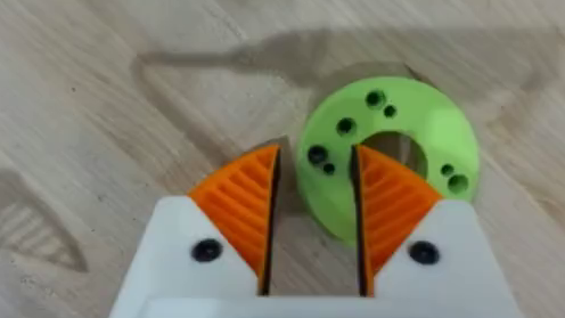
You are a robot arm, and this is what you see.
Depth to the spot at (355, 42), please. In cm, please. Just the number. 20.8
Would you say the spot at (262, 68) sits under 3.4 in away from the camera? no
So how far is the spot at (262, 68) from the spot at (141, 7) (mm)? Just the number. 68
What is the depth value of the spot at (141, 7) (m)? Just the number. 0.211
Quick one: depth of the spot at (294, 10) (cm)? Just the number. 20.7
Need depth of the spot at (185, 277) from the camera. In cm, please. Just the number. 13.3
